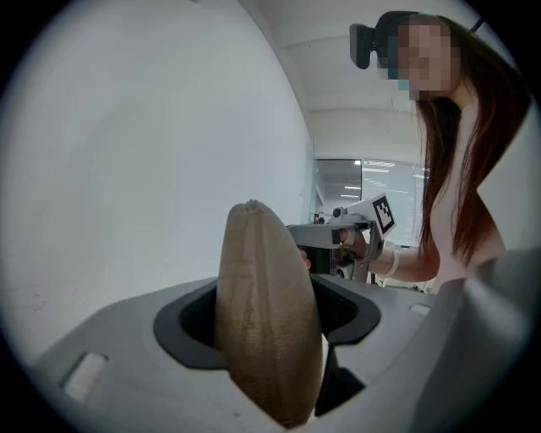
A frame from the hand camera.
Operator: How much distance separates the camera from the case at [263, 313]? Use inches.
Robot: 2.2
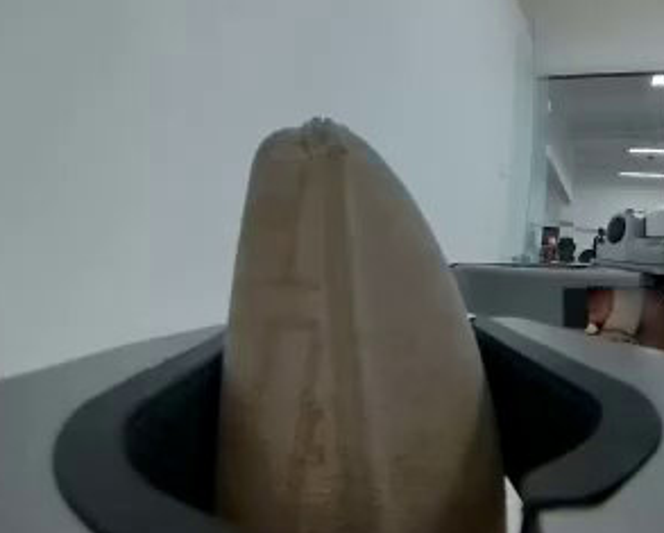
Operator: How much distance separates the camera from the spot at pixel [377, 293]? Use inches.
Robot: 3.6
